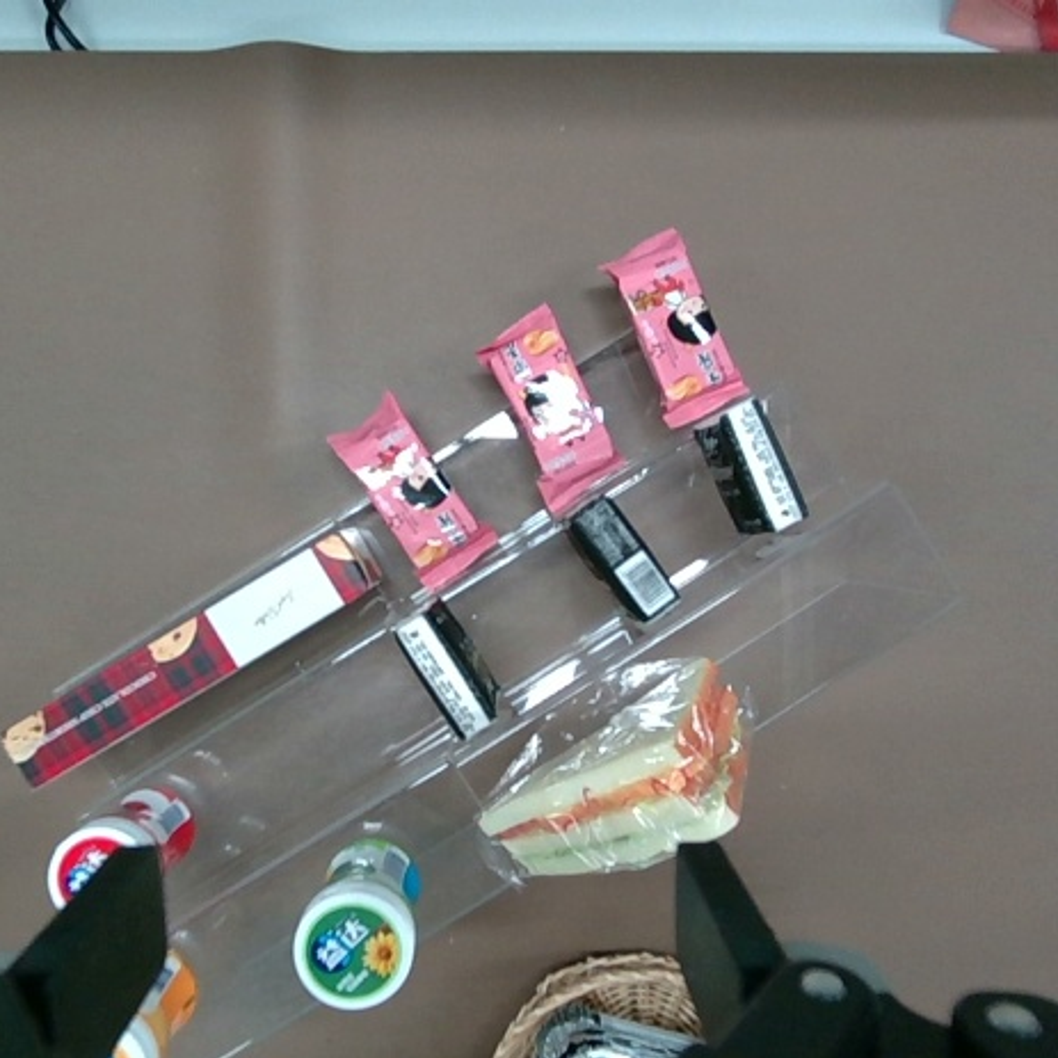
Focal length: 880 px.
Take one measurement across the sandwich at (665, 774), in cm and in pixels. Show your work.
Real size: about 13.7 cm
Edge pixels: (531, 874), (739, 720)
Size in the image = sqrt((739 - 531)^2 + (874 - 720)^2) = 259 px
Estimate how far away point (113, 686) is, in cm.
52.8
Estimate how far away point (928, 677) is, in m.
0.64
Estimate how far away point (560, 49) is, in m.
0.64
